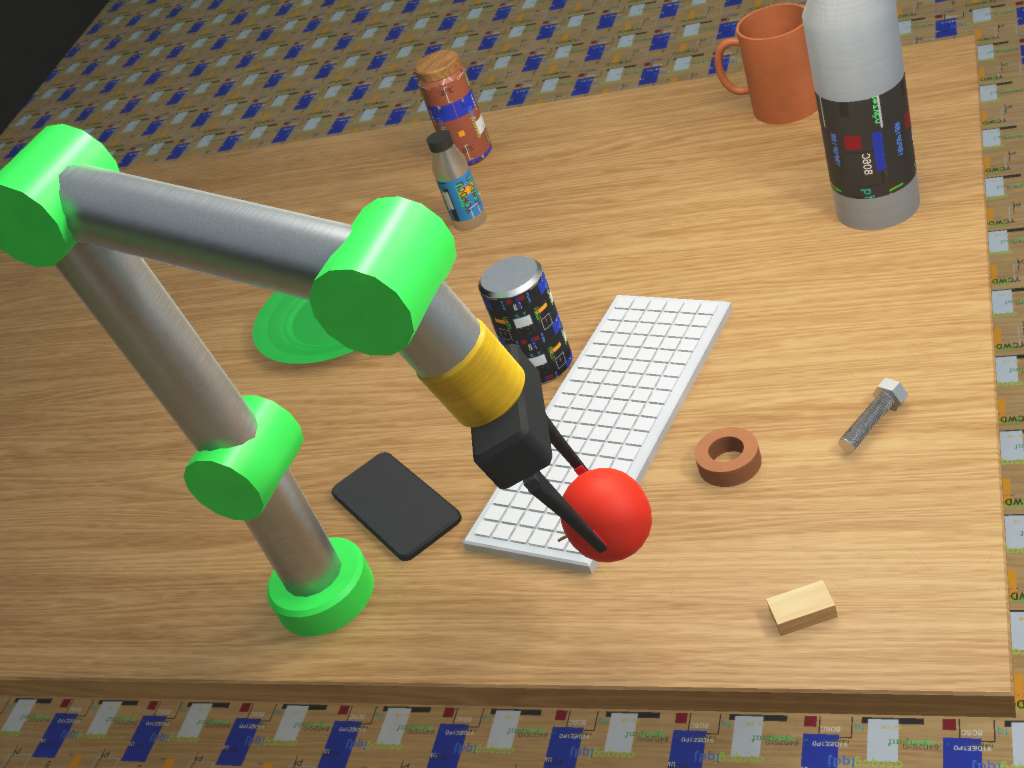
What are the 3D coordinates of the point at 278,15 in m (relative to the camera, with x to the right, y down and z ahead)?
(-0.761, -1.201, 4.237)

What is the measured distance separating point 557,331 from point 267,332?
16.11 inches

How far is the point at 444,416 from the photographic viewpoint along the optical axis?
134.0 cm

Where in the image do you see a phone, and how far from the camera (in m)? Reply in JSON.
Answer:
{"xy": [396, 506], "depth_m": 1.244}

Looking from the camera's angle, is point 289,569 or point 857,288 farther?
point 857,288

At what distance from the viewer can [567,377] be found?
4.284 ft

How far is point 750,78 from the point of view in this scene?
156.1cm

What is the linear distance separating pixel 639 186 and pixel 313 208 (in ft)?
1.544

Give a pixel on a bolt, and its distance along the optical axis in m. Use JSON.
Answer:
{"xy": [873, 413], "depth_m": 1.134}

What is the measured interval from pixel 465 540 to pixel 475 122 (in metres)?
0.710

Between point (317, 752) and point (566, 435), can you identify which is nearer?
point (566, 435)

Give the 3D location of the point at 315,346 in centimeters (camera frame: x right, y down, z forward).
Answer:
(-22.7, -4.3, 150.0)

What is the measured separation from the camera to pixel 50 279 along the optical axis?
184.3 centimetres

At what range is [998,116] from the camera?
259.0cm

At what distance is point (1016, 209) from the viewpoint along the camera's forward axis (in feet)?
7.717

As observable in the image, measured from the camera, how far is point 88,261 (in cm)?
93.6

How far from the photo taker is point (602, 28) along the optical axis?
3438mm

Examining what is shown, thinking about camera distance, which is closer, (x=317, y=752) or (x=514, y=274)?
(x=514, y=274)

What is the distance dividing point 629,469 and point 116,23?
159.38 inches
